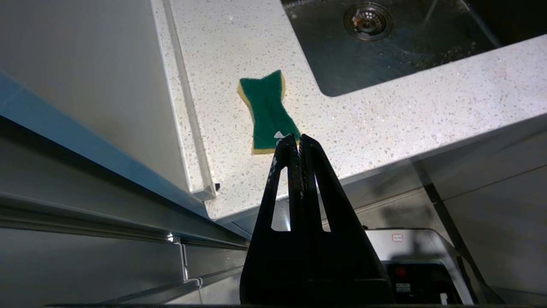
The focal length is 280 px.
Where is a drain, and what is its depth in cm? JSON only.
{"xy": [367, 18], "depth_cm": 66.9}
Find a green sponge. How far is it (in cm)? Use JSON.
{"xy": [261, 91], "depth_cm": 34.1}
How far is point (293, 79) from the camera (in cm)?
35.1
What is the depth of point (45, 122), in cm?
11.9
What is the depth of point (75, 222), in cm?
17.3
